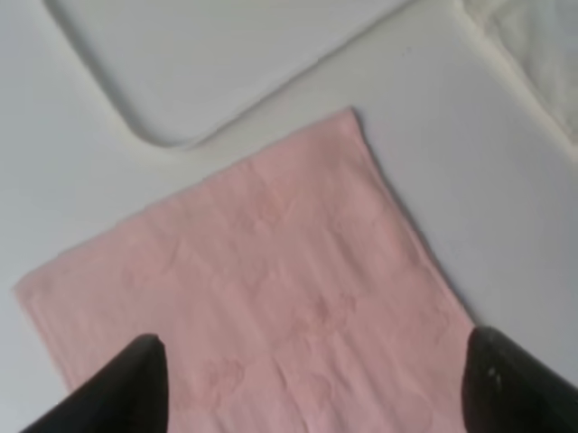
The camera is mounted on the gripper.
[request] What's the z-distance of the pink towel located at (272, 271) from the camera? Tell me briefly.
[reply] Roughly 36.5cm from the viewpoint.
[request] In this picture, how far from the camera is the spot at (431, 412)? Tell me briefly.
[reply] Maybe 35.4cm.
[request] What is the distance between the camera and the spot at (285, 312)? Answer in a sentence.
[reply] The depth is 36.1cm.
[request] Need depth of the spot at (349, 150) from the camera. Tell me briefly.
[reply] Roughly 38.5cm from the viewpoint.
[request] Depth estimate for the spot at (224, 241), please. Tell me briefly.
[reply] 36.8cm, roughly.
[request] Straight-line distance, the pink towel located at (272, 271) to the spot at (285, 312)? Answer in a sentence.
[reply] They're about 2.8cm apart.
[request] Estimate how far from the lens the spot at (318, 251) is. Tell me briefly.
[reply] Roughly 36.9cm.
